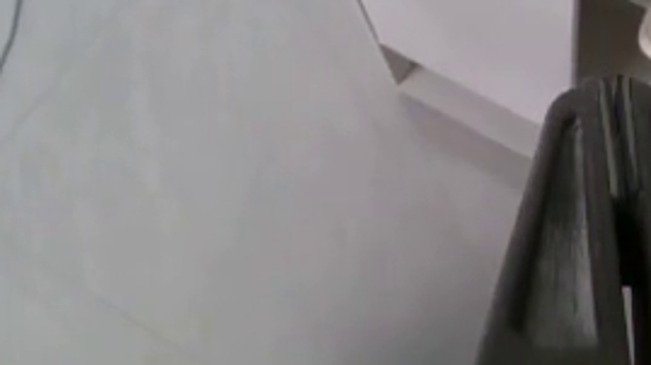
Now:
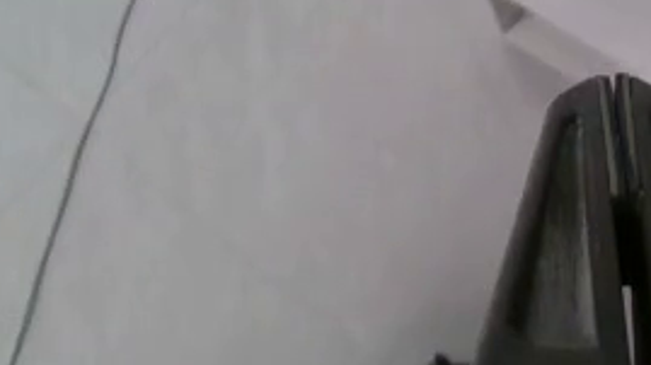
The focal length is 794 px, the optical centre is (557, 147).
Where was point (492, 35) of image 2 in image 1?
[387, 88]
